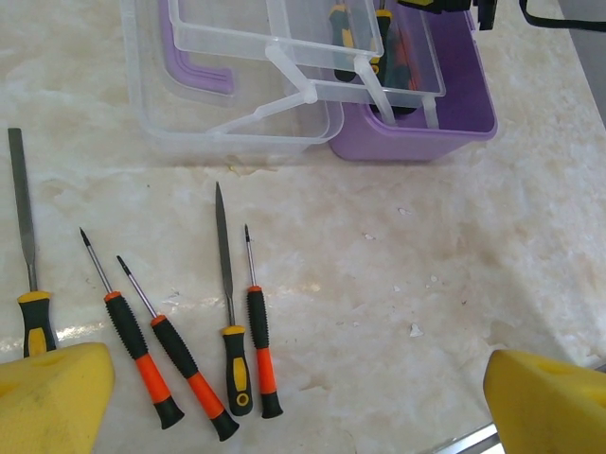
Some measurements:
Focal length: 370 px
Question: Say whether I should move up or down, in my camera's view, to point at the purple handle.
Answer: Up.

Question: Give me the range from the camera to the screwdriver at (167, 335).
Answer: About 25.1cm.

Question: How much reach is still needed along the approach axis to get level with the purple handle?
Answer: About 27.3cm.

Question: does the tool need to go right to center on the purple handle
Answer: No.

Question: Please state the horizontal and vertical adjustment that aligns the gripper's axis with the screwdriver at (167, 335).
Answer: 8.9cm to the left, 10.2cm down.

